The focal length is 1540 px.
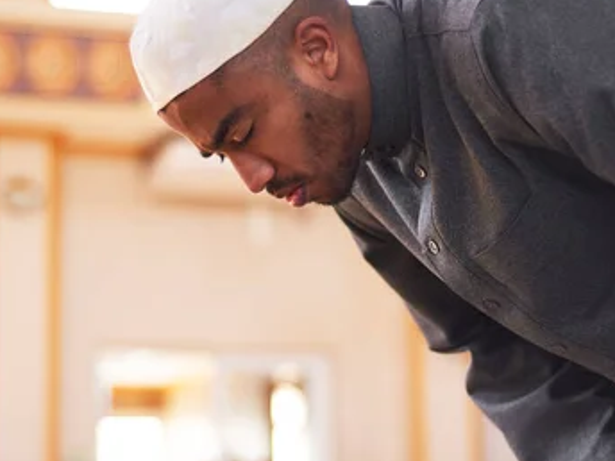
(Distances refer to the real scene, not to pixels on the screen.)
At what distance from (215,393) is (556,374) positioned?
9.99 metres

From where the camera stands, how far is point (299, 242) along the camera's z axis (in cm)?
1210

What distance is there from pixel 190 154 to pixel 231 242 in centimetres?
102

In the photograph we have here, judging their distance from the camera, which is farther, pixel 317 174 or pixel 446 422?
pixel 446 422

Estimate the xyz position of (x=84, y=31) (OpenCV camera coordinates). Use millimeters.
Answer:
(-1581, -1416, 10969)

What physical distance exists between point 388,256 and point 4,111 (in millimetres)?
9295

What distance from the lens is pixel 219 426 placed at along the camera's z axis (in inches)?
456

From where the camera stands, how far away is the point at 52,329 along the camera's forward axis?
1117 cm

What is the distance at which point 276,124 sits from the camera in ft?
5.13

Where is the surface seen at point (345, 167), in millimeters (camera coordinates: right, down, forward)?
(40, -66, 1603)

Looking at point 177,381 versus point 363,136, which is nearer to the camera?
point 363,136

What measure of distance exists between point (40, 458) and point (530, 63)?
994 cm

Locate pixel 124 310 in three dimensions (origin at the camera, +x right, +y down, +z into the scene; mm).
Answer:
(-1374, 596, 11591)

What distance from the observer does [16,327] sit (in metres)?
11.0

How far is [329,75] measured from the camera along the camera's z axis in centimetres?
157

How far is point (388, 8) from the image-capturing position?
1619 mm

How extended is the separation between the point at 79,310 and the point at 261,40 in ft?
33.2

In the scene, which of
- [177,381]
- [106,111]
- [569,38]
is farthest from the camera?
[177,381]

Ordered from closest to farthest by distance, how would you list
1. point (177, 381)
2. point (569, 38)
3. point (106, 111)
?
point (569, 38)
point (106, 111)
point (177, 381)

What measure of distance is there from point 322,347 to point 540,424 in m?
10.2

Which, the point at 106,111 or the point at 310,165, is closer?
the point at 310,165

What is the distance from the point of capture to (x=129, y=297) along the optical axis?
11629 millimetres

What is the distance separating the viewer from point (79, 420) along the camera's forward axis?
1128 cm
